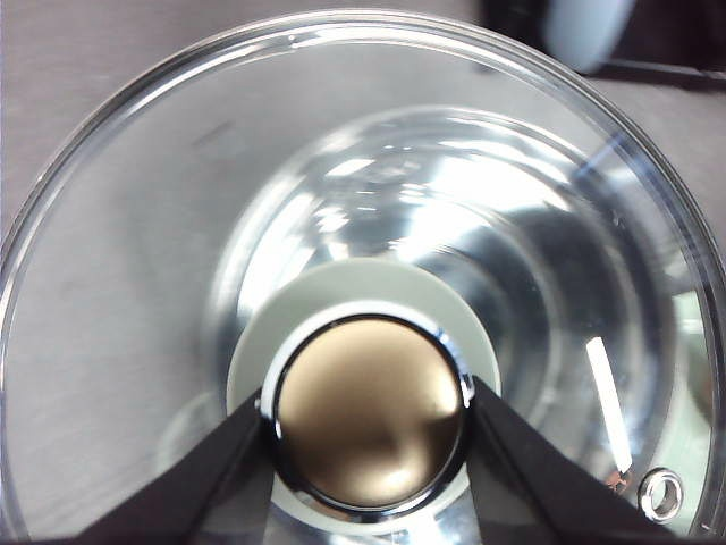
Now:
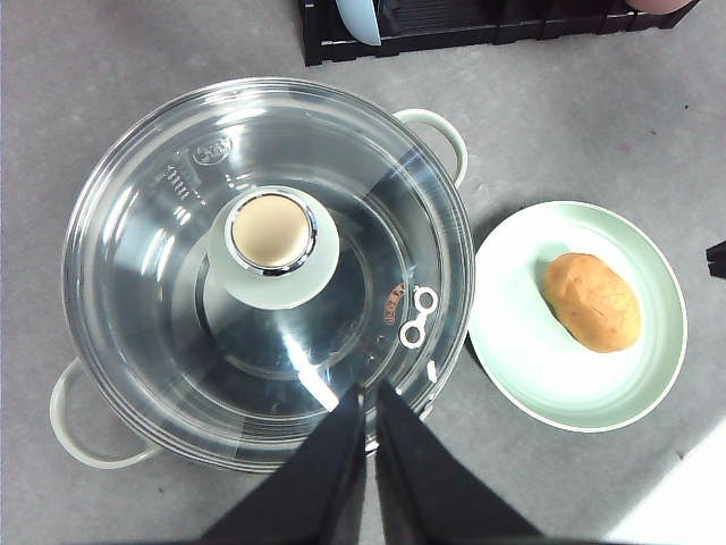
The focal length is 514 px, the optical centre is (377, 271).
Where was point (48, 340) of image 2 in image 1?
[137, 329]
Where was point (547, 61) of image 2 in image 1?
out of view
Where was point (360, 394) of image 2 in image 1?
on the gripper
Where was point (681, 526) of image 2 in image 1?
out of view
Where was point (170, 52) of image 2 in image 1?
hidden
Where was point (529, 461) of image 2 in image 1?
out of view
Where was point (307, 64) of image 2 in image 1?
hidden
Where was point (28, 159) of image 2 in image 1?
[149, 117]
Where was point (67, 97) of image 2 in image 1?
hidden
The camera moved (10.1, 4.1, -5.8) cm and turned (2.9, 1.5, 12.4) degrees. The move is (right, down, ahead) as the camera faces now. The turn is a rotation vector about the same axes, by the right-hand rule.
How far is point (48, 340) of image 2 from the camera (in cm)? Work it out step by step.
In image 1: (137, 329)
Lens distortion: small
With the camera's turn undone = (137, 329) rotated by (-2.9, -1.5, -12.4) degrees = (139, 409)
Parallax in x = 139 - 48 = 91 px
Pixels from centre = 139 - 377 = -238 px
Depth = (focal length * move right - pixels from centre * move ahead) / parallax = (514 * 10.1 - (-238) * (-5.8)) / 91 = (5191.4 - 1380.4) / 91 = 3811 / 91 = 41.9 cm
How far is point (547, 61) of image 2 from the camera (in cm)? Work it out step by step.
In image 1: out of view, so can't triangulate
Depth by eye: about 54.4 cm
